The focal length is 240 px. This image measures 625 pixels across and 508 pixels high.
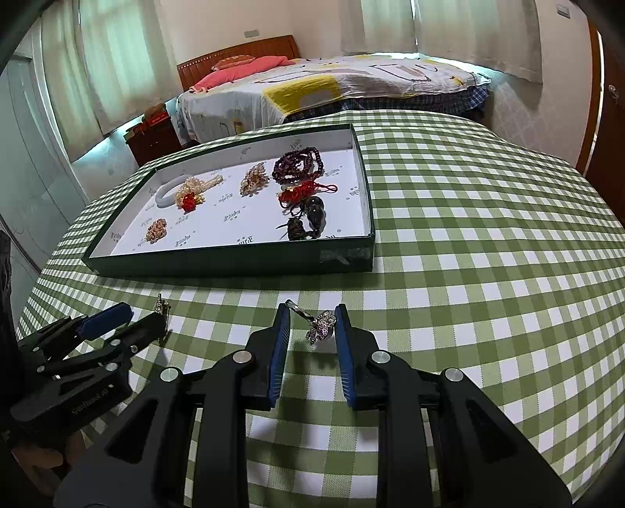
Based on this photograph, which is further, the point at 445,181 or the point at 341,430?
the point at 445,181

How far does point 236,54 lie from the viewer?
5.894 feet

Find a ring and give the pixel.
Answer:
[318,322]

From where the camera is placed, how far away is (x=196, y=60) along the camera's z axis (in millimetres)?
1612

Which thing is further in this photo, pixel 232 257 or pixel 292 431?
pixel 232 257

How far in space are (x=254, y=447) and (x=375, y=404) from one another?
0.278 ft

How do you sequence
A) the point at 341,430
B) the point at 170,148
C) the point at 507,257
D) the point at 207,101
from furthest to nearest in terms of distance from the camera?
the point at 170,148, the point at 207,101, the point at 507,257, the point at 341,430

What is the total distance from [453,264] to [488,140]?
0.984 ft

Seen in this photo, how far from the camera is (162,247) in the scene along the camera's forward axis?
0.740 ft

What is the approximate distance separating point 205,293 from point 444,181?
0.26 metres

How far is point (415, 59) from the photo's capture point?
3.614ft

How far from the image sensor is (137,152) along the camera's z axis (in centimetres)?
157.9

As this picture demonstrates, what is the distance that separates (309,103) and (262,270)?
55.0cm

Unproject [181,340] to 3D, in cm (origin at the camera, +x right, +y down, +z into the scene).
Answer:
(-9.6, 6.4, 14.9)

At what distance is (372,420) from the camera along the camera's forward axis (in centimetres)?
10.0

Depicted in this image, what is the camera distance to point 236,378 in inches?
2.65

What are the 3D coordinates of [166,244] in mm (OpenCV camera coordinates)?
(-160, -9, 229)

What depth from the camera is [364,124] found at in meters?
0.41
